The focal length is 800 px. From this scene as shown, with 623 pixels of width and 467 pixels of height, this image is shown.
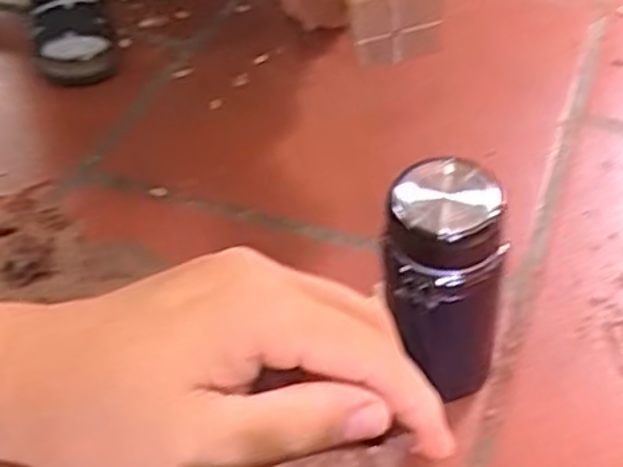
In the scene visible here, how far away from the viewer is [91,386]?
0.229m

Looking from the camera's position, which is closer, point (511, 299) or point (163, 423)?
point (163, 423)

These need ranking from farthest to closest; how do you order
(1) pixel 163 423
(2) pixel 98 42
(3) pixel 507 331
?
(2) pixel 98 42, (3) pixel 507 331, (1) pixel 163 423

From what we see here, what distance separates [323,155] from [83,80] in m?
0.332

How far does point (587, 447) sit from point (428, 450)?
450 millimetres

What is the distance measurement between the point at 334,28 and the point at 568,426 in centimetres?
60.3

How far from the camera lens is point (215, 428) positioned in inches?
9.01

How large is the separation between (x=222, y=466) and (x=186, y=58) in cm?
87.3

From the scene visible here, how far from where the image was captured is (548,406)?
68.4 centimetres

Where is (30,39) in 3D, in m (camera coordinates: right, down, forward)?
(-0.355, -0.251, 1.051)

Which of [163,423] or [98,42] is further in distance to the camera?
[98,42]

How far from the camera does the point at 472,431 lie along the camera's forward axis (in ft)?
2.227

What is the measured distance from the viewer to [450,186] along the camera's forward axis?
584 mm

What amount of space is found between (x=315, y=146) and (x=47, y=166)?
1.015 ft

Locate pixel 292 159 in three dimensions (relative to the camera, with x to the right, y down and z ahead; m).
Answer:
(-0.020, -0.086, 0.913)

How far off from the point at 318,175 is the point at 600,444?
1.387 feet

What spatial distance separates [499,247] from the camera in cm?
58.1

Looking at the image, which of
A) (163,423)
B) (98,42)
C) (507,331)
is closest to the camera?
(163,423)

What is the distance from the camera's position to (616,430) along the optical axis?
26.06 inches

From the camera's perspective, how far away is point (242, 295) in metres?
0.244

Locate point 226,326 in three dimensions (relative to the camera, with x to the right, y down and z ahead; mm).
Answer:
(-23, 26, 238)

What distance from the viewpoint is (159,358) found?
0.232 metres
